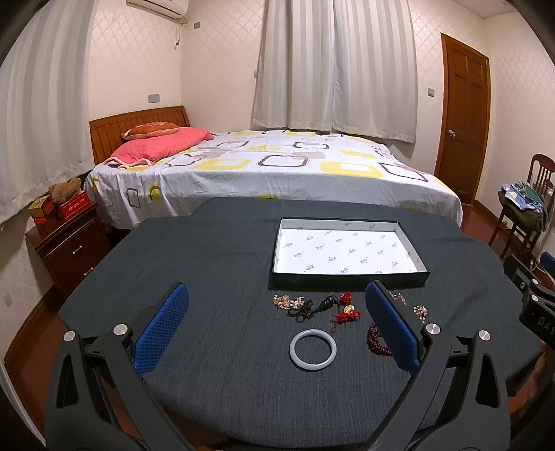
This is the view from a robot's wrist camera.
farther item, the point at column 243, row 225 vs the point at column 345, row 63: The point at column 345, row 63.
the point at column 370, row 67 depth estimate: 146.6 cm.
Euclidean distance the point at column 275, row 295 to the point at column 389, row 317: 30.9 cm.
